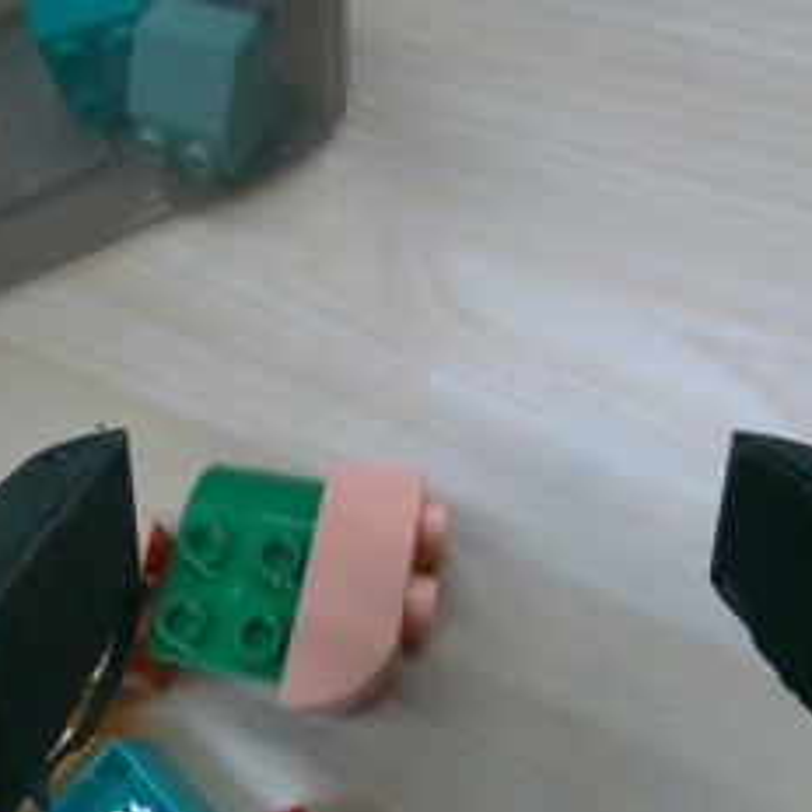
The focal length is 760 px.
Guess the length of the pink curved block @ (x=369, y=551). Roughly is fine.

0.05 meters

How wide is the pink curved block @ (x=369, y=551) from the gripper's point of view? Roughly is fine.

0.02 meters

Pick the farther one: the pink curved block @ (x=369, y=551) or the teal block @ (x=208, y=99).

the teal block

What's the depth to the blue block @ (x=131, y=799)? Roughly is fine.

0.15 meters

